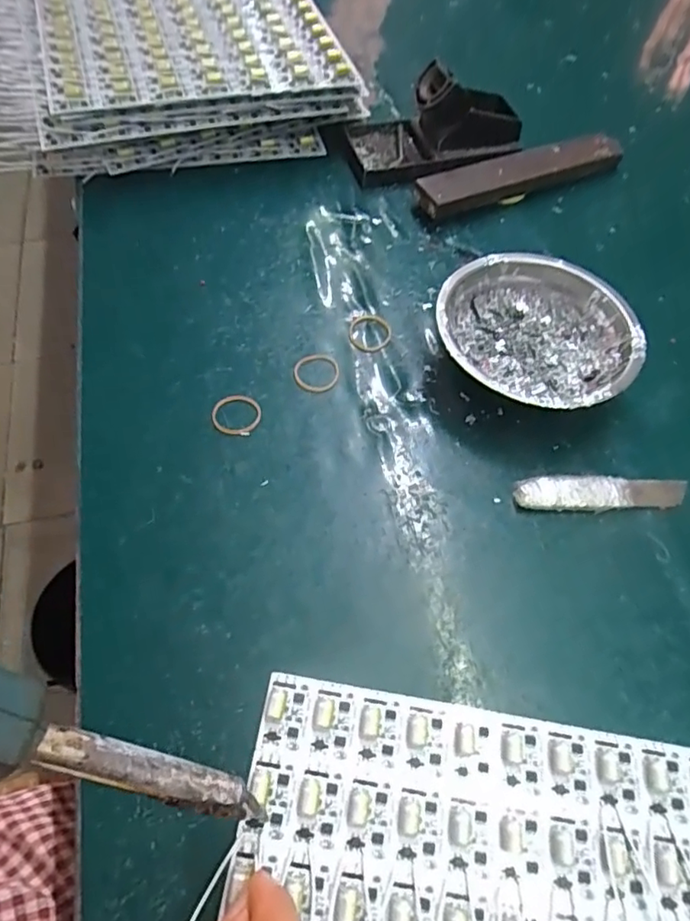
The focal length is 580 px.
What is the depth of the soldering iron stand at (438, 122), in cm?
49.3
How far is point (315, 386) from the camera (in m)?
0.376
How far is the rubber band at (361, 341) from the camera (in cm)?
40.1
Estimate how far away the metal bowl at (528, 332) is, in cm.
38.2
